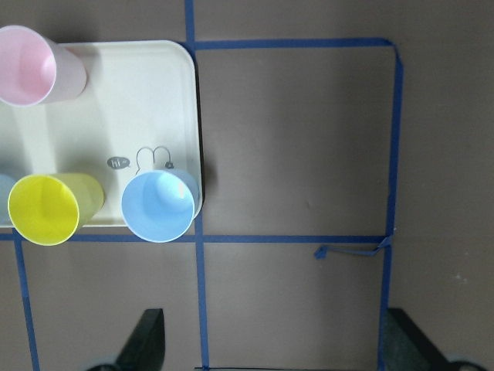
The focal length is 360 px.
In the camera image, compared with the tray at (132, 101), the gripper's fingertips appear lower.
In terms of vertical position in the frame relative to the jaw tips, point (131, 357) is further down.
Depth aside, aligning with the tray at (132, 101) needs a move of 15.4 cm left and 12.8 cm up.
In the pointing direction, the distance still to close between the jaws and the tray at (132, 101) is 28.3 cm.
